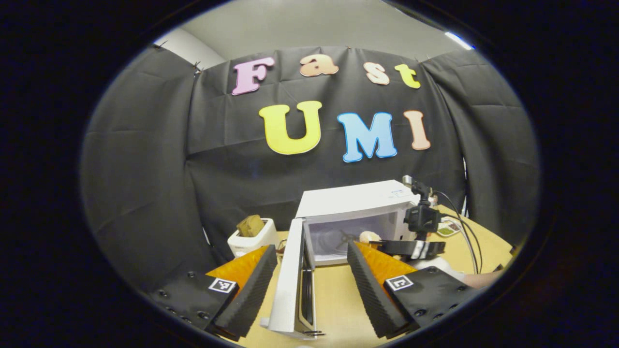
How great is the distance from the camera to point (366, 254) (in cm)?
11.3

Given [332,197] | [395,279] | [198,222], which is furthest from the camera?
[198,222]

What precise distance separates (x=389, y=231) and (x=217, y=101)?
3.860 feet

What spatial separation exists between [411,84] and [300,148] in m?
1.075

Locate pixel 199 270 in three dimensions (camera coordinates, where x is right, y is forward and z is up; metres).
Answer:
(-0.637, 0.562, -0.619)

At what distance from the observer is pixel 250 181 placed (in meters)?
0.774

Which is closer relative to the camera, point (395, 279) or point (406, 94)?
point (395, 279)

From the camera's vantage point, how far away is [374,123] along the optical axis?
32.23 inches

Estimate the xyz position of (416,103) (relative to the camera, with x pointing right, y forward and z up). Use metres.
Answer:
(0.780, 0.809, 0.607)

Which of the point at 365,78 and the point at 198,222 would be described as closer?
the point at 198,222

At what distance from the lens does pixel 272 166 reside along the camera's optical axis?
0.788 metres

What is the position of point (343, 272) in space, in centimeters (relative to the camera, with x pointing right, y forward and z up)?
(11.7, 43.3, -38.1)

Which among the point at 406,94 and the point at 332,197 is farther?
the point at 406,94

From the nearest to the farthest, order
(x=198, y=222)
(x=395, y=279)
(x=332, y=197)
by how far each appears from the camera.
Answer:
(x=395, y=279), (x=332, y=197), (x=198, y=222)

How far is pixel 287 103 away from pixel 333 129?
316 mm

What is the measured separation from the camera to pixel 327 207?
0.459 metres

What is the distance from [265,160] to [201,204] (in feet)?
1.586

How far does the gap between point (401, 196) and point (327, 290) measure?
42.1cm

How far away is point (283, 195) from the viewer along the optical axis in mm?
798

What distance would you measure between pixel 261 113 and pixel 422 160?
1063 mm

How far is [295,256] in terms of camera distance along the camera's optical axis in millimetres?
252

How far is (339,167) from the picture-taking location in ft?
2.727

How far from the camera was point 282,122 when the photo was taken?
783mm
